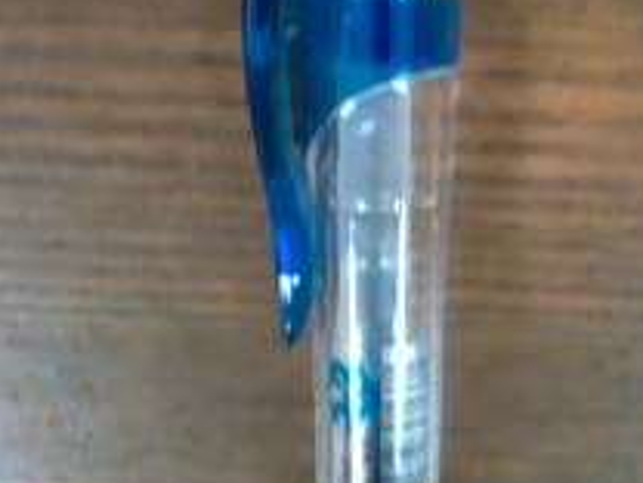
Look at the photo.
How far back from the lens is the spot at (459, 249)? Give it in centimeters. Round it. 9 cm
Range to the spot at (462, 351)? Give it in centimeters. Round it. 9 cm
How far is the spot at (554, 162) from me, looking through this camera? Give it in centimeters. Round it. 8 cm
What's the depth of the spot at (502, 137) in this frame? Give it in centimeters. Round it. 8 cm
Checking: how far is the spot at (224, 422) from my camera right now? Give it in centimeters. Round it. 9 cm
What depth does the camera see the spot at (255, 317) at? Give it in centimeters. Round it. 9 cm
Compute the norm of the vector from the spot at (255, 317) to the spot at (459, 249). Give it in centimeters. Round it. 2 cm
